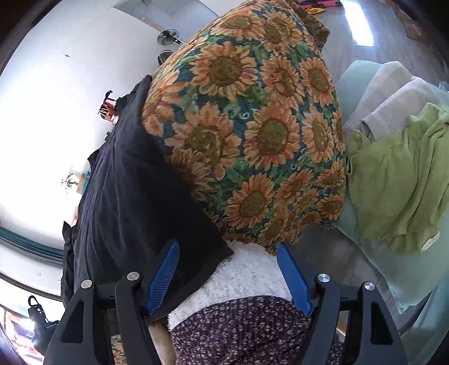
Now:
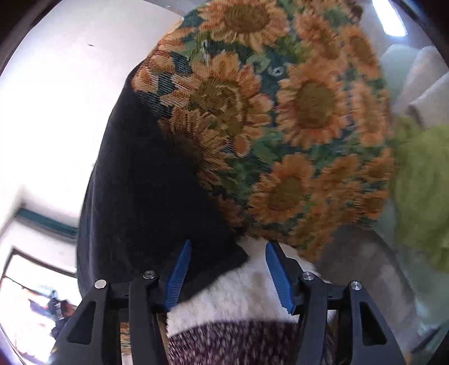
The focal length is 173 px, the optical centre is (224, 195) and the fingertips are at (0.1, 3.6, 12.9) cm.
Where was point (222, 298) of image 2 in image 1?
[210, 287]
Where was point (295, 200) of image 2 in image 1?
[261, 208]
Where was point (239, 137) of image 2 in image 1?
[217, 167]
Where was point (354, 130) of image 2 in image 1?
[305, 152]
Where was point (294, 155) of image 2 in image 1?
[258, 175]
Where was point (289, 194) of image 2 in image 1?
[256, 204]
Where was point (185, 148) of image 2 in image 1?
[182, 175]
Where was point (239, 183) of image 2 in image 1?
[218, 198]
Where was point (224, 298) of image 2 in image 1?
[212, 287]
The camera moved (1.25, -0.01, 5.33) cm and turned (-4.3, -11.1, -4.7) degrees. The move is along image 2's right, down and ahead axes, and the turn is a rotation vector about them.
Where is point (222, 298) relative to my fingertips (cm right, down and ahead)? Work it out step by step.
Match in image 1: (210, 287)
Lens distortion: too large to triangulate
Depth: about 12.5 cm
Right of the camera: about -0.2 cm
Down from the camera: about 8.4 cm
Offset = (right, down, depth) - fingertips = (-0.2, 8.4, 12.5) - (0.1, 3.6, 12.9) = (-0.3, 4.8, -0.4) cm
Would closing now pinch that exact spot? no
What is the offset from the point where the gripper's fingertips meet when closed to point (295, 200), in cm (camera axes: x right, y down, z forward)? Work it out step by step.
Match in image 1: (261, 208)
Lens distortion: small
Without the rotation = (261, 208) rotated by (4.3, 11.1, 4.7) degrees = (297, 200)
Shift in x = 297 - 295 = 2 px, too small to triangulate
Depth: about 17.3 cm
Right of the camera: about 7.5 cm
Down from the camera: about 0.5 cm
Offset = (right, down, depth) - fingertips = (7.5, 0.5, 17.3) - (0.1, 3.6, 12.9) = (7.4, -3.1, 4.4) cm
Would closing now pinch that exact spot? no
